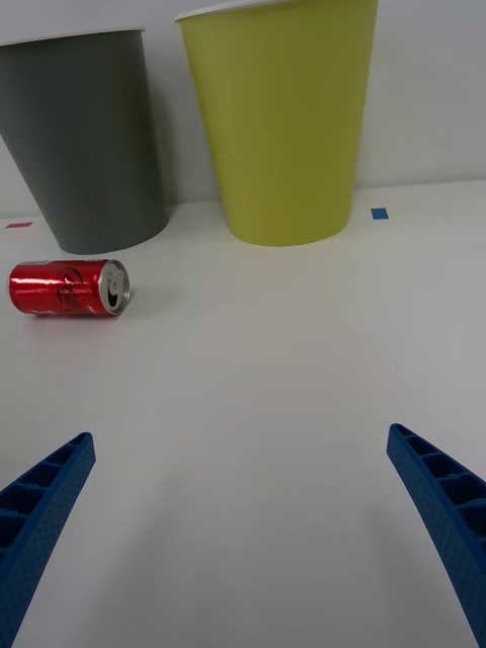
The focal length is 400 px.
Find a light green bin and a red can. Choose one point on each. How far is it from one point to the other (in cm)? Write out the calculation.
Light green bin: at (284, 122), depth ≈ 38.0 cm
Red can: at (67, 288), depth ≈ 36.0 cm
Difference in the image plane ≈ 25.7 cm
Depth difference = 38.0 - 36.0 = 2.0 cm
Straight-line distance = √(difference in the image plane² + depth difference²) = √(25.7² + 2.0²) = 25.8 cm
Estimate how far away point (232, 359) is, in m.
0.314
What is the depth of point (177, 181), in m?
0.623
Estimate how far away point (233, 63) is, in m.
0.355
